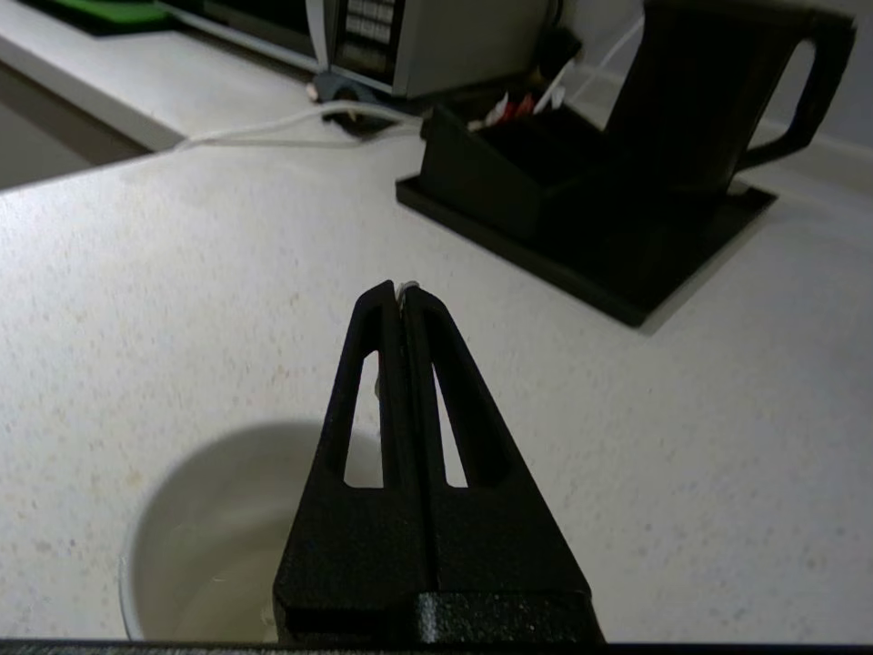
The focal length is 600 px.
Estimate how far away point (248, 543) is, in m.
0.219
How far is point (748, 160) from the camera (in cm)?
59.0
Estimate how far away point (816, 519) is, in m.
0.316
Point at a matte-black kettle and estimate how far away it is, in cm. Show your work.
Location: (717, 48)
Edges: (633, 63), (820, 122)
Span in the image = sqrt((820 - 633)^2 + (122 - 63)^2) = 196 px
Physical span: about 18.0 cm
Depth = focal length * physical span / span in the image = 600 * 18.0 / 196 = 55.1 cm
